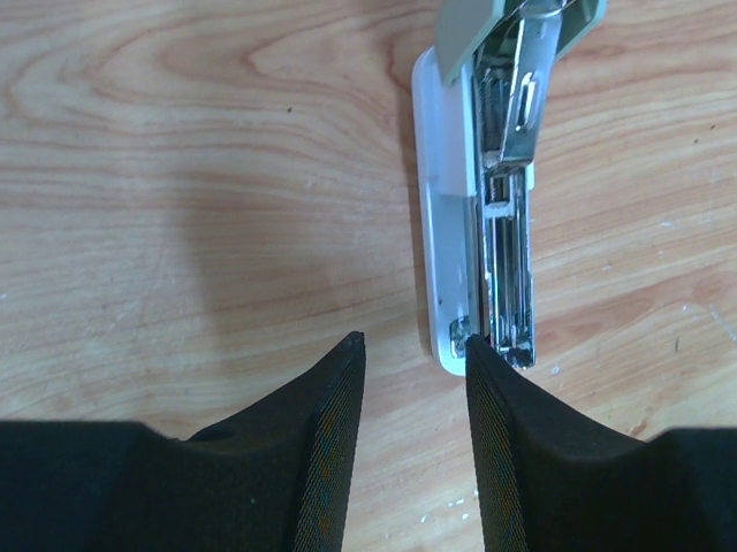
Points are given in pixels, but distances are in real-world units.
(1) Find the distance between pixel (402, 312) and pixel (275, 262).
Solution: 4.4 cm.
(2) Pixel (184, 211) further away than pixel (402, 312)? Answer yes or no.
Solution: No.
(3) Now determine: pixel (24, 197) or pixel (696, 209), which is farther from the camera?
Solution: Pixel (696, 209).
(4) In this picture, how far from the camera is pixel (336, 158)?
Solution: 15.0 cm.
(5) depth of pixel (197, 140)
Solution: 13.9 cm.
